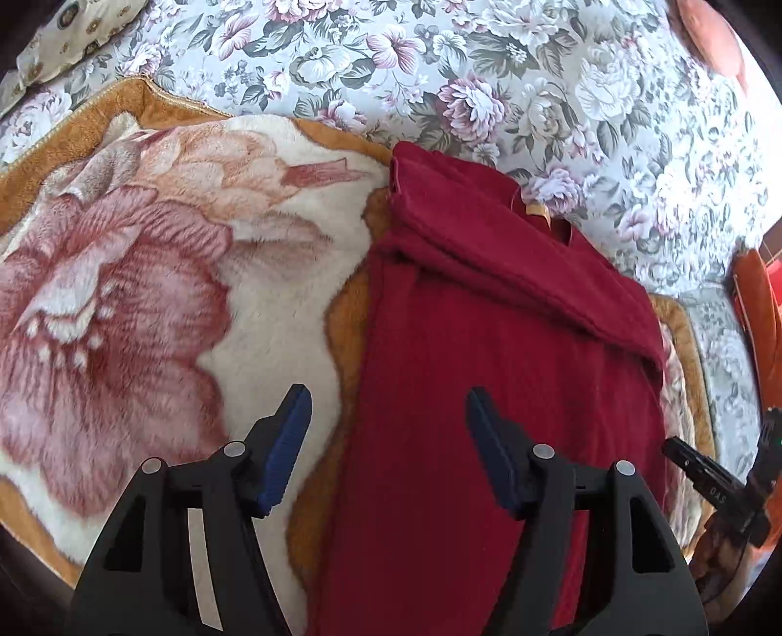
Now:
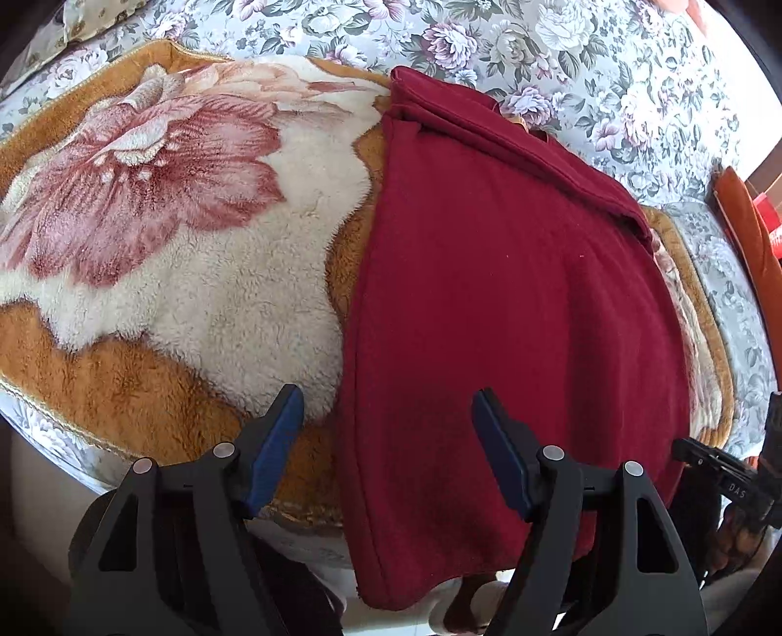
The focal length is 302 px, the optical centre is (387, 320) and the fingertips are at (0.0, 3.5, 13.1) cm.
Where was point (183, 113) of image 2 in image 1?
[116, 247]
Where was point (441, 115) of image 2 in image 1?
[447, 252]
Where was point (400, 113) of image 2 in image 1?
[393, 252]
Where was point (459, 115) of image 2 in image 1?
[471, 249]
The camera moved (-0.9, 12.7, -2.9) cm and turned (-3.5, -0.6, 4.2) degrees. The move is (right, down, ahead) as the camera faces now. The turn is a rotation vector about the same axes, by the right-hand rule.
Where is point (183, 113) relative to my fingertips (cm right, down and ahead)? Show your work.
Match in image 1: (116, 247)
Lens distortion: too large to triangulate
Estimated depth ≈ 16.2 cm
Right of the camera ≈ -17.0 cm
Down from the camera ≈ -17.2 cm
Offset = (right, down, depth) - fingertips = (-17.0, -17.2, 16.2) - (0.0, 3.5, 13.1) = (-17.0, -20.7, 3.1) cm
Is that point where the fingertips would close? no
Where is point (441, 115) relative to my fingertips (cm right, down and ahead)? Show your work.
Match in image 1: (447, 252)
Lens distortion: too large to triangulate
Estimated depth ≈ 22.8 cm
Right of the camera ≈ 5.0 cm
Down from the camera ≈ -18.9 cm
Offset = (right, down, depth) - fingertips = (5.0, -18.9, 22.8) - (0.0, 3.5, 13.1) = (5.0, -22.4, 9.7) cm
Is that point where the fingertips would close? no
